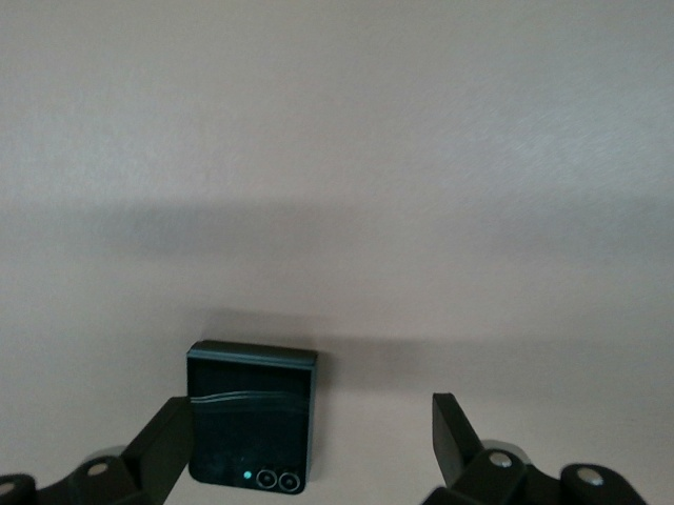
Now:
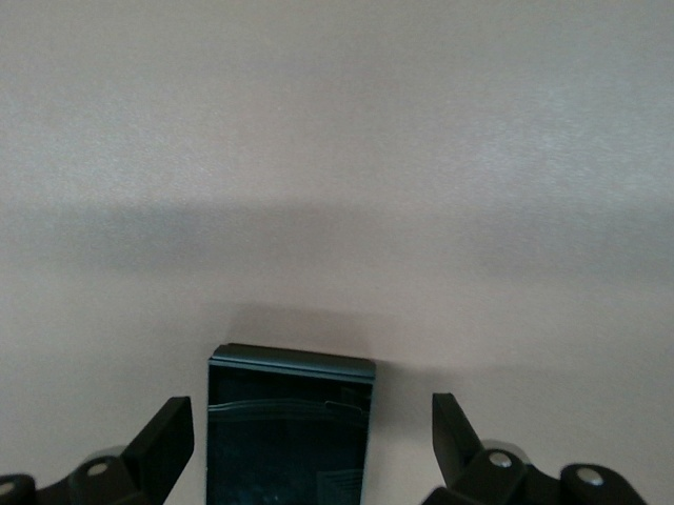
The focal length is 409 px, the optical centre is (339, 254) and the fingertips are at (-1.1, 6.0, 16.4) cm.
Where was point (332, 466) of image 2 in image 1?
[284, 432]
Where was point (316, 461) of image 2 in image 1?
[272, 430]
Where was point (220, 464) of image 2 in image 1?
[199, 433]
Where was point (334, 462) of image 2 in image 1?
[285, 429]
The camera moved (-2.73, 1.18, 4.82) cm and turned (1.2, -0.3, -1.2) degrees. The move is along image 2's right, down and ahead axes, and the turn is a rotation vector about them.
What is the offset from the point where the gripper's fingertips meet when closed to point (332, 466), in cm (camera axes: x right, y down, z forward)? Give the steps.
In image 1: (284, 432)
Lens distortion: small
Corrected for the turn = (284, 432) rotated by (-1.2, 0.3, 1.2) degrees = (282, 441)
Disparity in x = 282 − 332 = -50 px
Pixels from centre = 282 − 339 = -57 px
Depth = (focal length × move right − pixels from centre × move ahead) / disparity = (409 × (-2.73) − (-57) × 4.82) / (-50) = (-1116.57 − (-274.74)) / (-50) = -841.83 / (-50) = 16.8 cm
Right of the camera = (x − centre x) × depth / focal length = (332 − 339) × 16.8 / 409 = -0.3 cm
Down from the camera = (y − centre y) × depth / focal length = (466 − 254) × 16.8 / 409 = 8.7 cm
From the fingertips = (right, down, depth) − fingertips = (-0.3, 8.7, 16.8) − (-1.1, 6.0, 16.4) = (0.8, 2.7, 0.4) cm
Would closing now pinch that exact spot? no
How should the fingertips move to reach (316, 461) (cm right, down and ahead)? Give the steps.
In image 1: (272, 430)
Lens distortion: small
Corrected for the turn = (272, 430) rotated by (-1.2, 0.3, 1.2) degrees = (270, 439)
Disparity in x = 270 − 316 = -46 px
Pixels from centre = 270 − 339 = -69 px
Depth = (focal length × move right − pixels from centre × move ahead) / disparity = (409 × (-2.73) − (-69) × 4.82) / (-46) = (-1116.57 − (-332.58)) / (-46) = -783.99 / (-46) = 17.0 cm
Right of the camera = (x − centre x) × depth / focal length = (316 − 339) × 17.0 / 409 = -1.0 cm
Down from the camera = (y − centre y) × depth / focal length = (461 − 254) × 17.0 / 409 = 8.6 cm
From the fingertips = (right, down, depth) − fingertips = (-1.0, 8.6, 17.0) − (-1.1, 6.0, 16.4) = (0.1, 2.6, 0.6) cm
Would closing now pinch that exact spot? no
